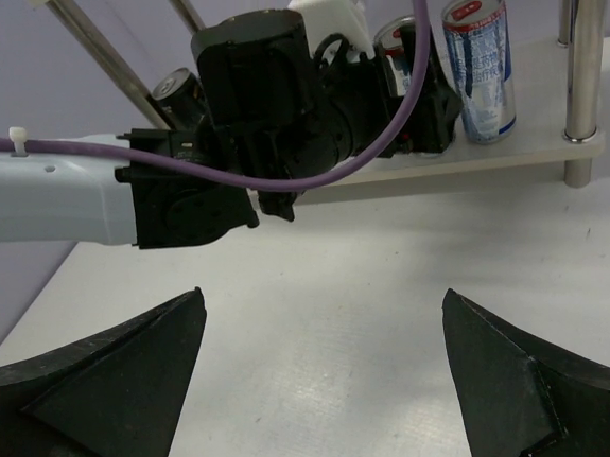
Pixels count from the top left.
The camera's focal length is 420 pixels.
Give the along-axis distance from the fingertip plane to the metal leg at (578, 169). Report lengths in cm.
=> 25.3
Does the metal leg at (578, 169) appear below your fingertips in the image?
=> no
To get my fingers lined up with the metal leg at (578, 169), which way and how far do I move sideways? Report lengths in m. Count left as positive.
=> -0.248
